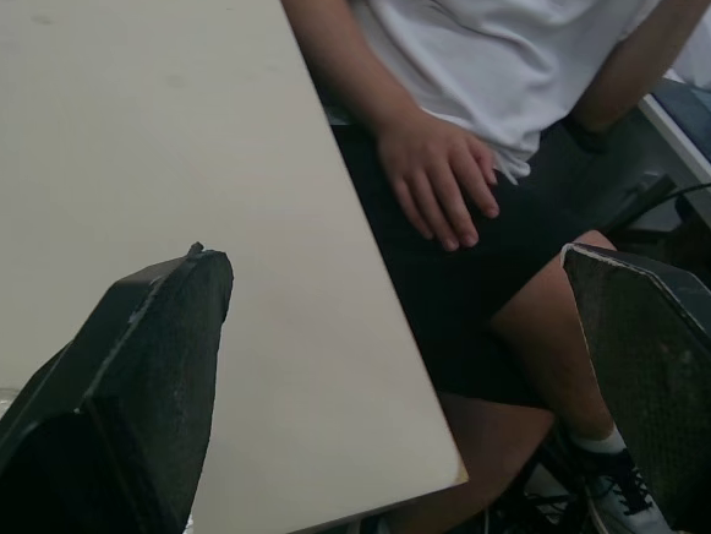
**Question:** Report the depth value at the point at (520, 522). Answer in cm. Roughly is fine.
**Answer:** Roughly 83 cm.

**Question:** Check if the point at (204, 279) is closer to camera than the point at (91, 408). Return a boolean.
**Answer:** False

**Question:** For this image, determine the depth of the point at (169, 464). Answer in cm. Roughly is fine.
**Answer:** Roughly 7 cm.

**Question:** What is the distance between the camera and the point at (525, 48)? Answer in cm. Roughly is fine.
**Answer:** Roughly 57 cm.

**Question:** Which one is more in the foreground, the point at (141, 337) or the point at (393, 71)?
**Answer:** The point at (141, 337).

**Question:** Checking: how far is the point at (204, 279) from the point at (91, 408)? Answer in cm. Roughly is fine.
**Answer:** Roughly 4 cm.

